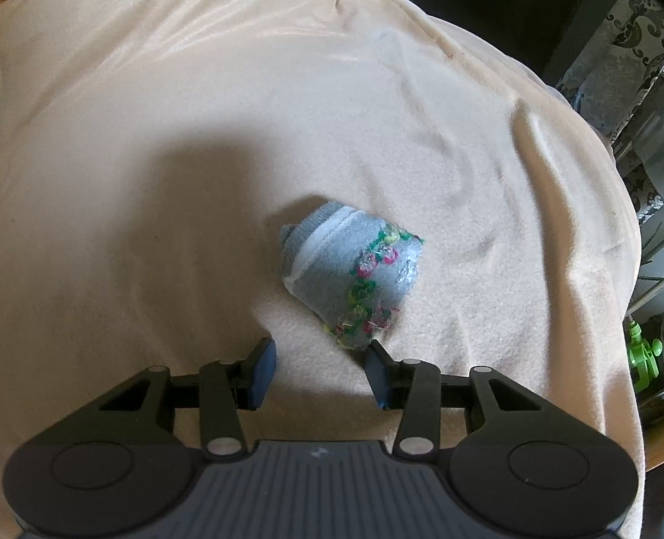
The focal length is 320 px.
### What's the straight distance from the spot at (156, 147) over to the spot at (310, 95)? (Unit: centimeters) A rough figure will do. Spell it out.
fifteen centimetres

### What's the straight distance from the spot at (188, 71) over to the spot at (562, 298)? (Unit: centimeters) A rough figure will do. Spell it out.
forty-two centimetres

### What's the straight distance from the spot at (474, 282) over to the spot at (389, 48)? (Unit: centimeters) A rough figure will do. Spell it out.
thirty-one centimetres

